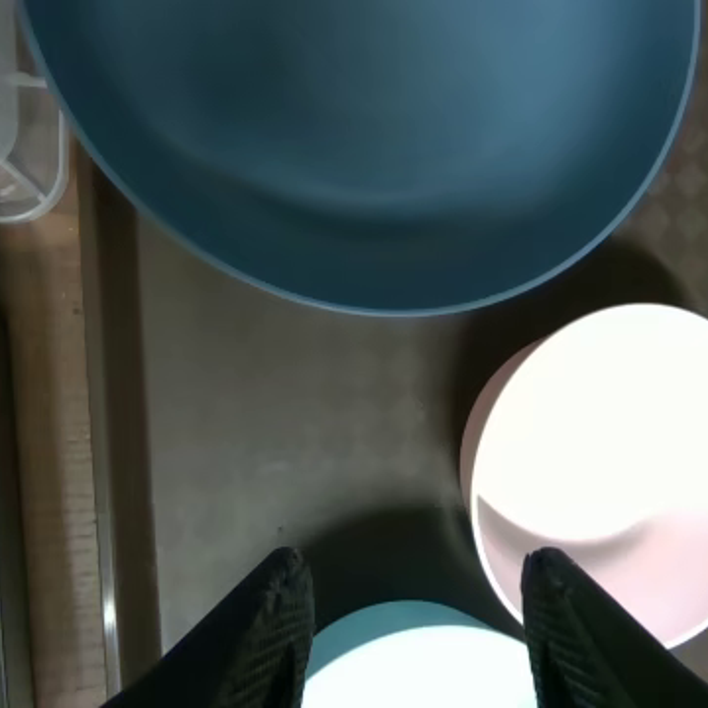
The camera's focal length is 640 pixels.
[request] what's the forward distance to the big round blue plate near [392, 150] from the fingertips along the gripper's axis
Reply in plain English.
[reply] Moving straight along its axis, the tool tip reaches the level of the big round blue plate near [392, 150] after 17 centimetres.
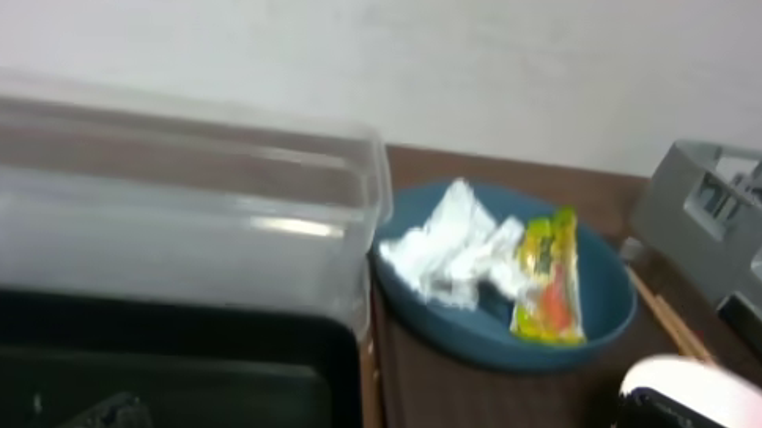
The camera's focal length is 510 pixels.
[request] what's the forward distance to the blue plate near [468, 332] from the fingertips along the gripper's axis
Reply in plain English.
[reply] Moving straight along its axis, the tool tip reaches the level of the blue plate near [468, 332] after 20 centimetres.
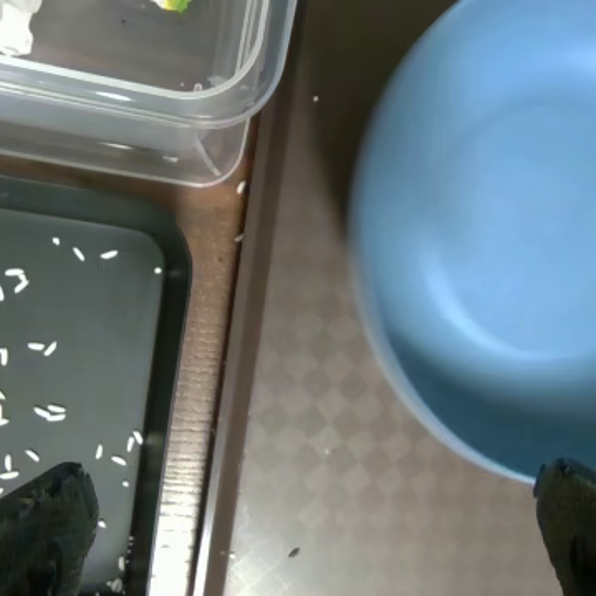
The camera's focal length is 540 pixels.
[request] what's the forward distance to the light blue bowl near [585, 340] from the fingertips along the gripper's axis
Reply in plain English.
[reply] Moving straight along its axis, the tool tip reaches the level of the light blue bowl near [585, 340] after 15 centimetres.
